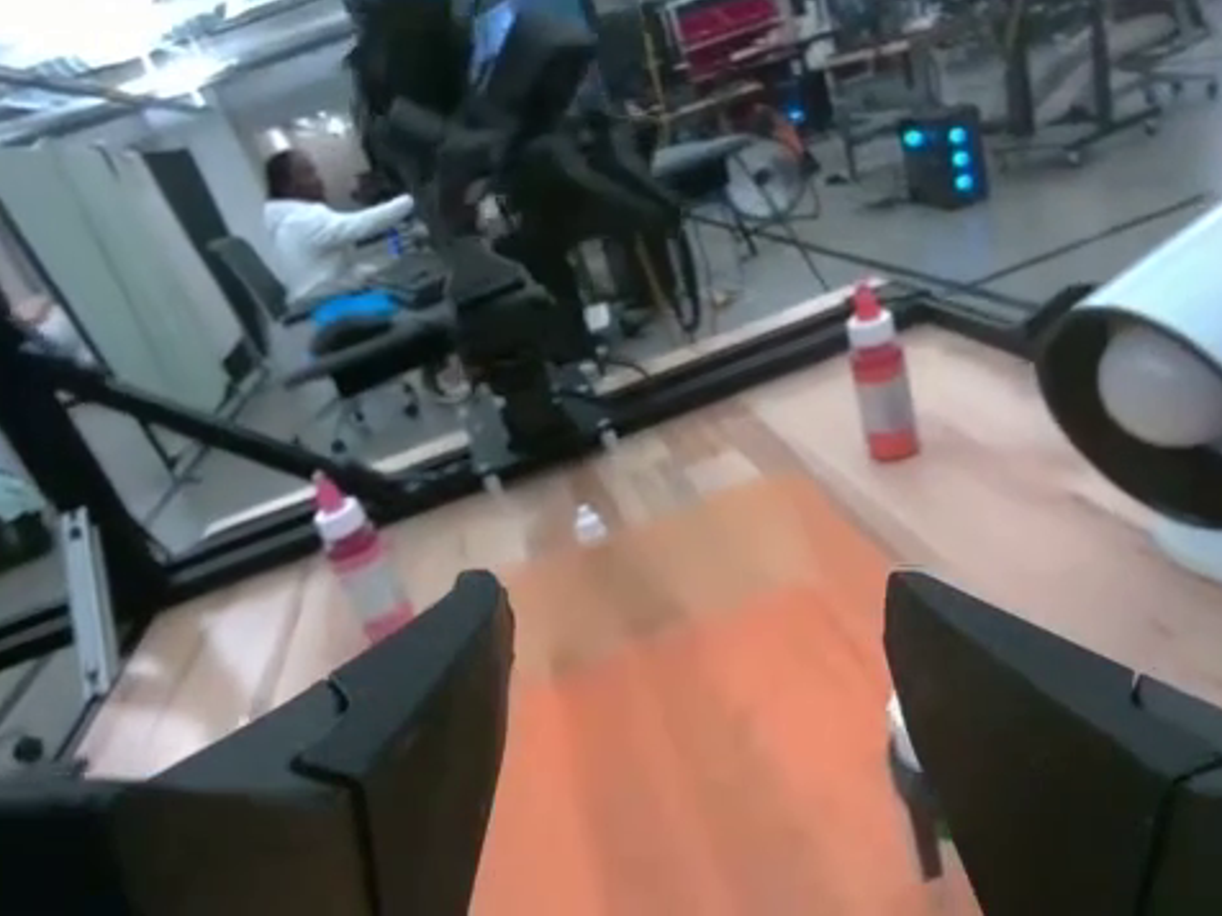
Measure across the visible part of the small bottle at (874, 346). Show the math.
Real span ≈ 11.4 cm
Edges: (863, 283), (895, 457)
Apparent span = √((895 − 863)² + (457 − 283)²) = 177 px
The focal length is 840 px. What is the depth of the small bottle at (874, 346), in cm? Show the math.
Distance = focal length × real span ÷ apparent span = 840 × 11.4 ÷ 177 = 54.1 cm
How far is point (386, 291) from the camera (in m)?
1.279
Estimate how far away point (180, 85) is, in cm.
426.7
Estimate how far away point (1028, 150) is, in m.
4.396
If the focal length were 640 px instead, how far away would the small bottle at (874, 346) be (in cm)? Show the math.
Distance = focal length × real span ÷ apparent span = 640 × 11.4 ÷ 177 = 41.2 cm
